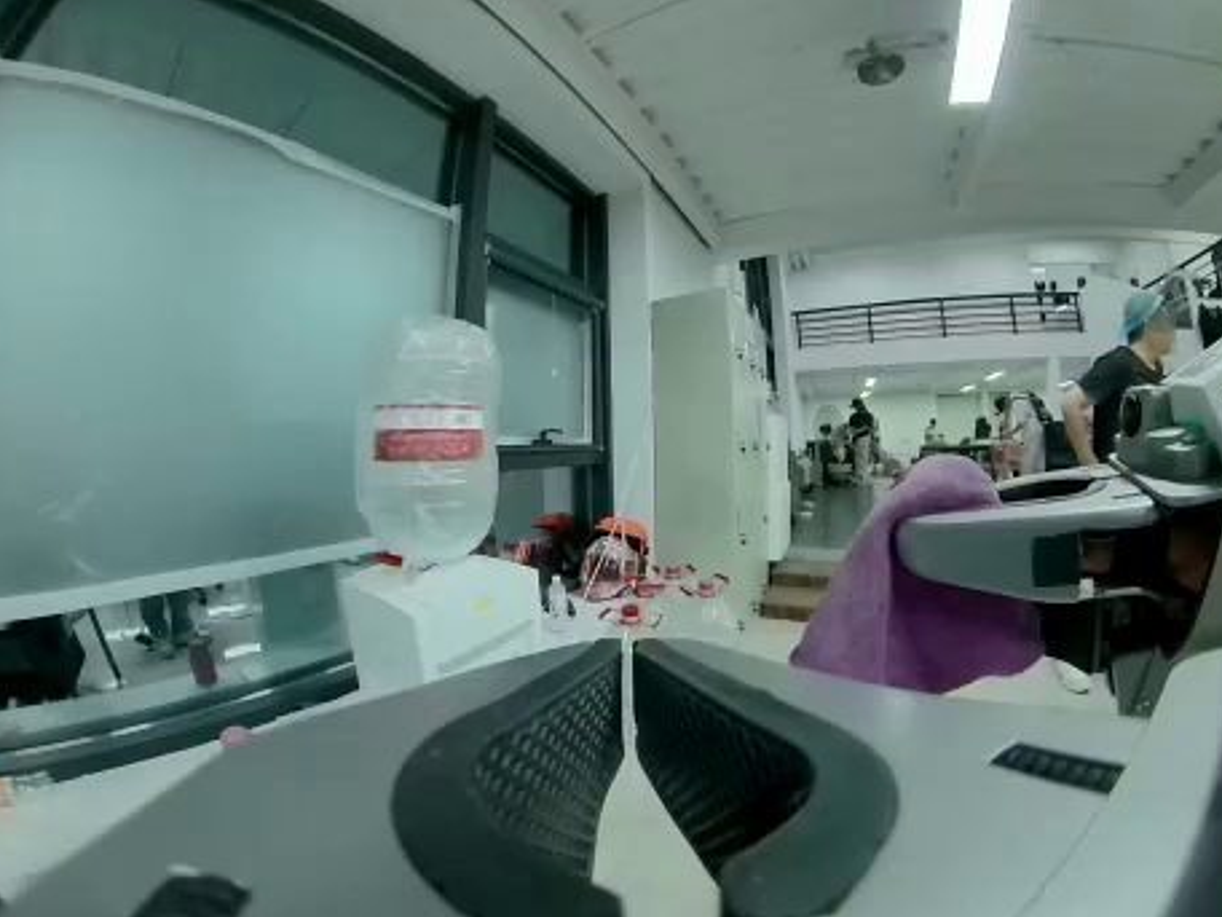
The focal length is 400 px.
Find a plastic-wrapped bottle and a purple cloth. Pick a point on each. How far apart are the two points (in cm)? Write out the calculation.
Plastic-wrapped bottle: at (430, 427), depth ≈ 64.5 cm
Purple cloth: at (888, 626), depth ≈ 14.5 cm
Difference in the image plane ≈ 44.7 cm
Depth difference = 64.5 - 14.5 = 50.0 cm
Total distance = √(difference in the image plane² + depth difference²) = √(44.7² + 50.0²) = 67.1 cm
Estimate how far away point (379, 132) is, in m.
1.116
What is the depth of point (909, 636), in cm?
14.3
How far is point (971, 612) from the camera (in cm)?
12.7
